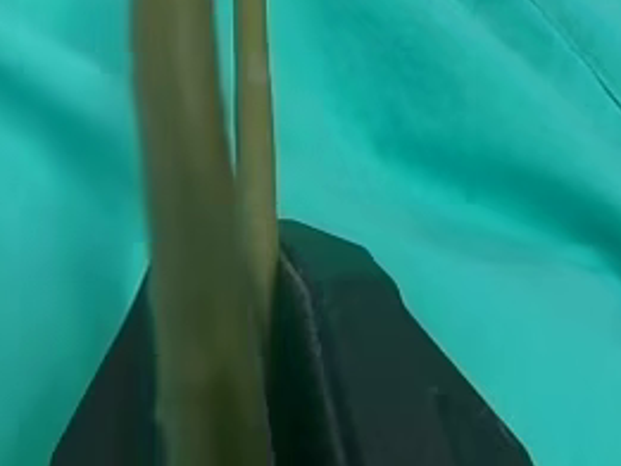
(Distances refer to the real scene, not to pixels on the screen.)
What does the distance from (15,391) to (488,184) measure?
0.311ft

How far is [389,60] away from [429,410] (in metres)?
0.129

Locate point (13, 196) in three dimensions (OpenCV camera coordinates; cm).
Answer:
(-4.9, -0.6, 15.2)

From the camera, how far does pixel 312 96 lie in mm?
186

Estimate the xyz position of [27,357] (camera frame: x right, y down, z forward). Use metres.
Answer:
(-0.044, 0.019, 0.142)

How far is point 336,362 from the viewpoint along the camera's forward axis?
0.070 m

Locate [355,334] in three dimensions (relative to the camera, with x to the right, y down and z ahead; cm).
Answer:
(0.3, 0.8, 7.3)

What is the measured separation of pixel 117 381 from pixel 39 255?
0.272ft

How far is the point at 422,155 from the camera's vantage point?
184 mm

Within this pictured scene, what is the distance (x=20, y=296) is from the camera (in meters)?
0.146

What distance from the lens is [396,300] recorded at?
7.7 cm

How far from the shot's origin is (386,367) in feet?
0.234

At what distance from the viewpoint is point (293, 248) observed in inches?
3.17

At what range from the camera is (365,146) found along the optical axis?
7.27 inches

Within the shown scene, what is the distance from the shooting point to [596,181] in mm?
181
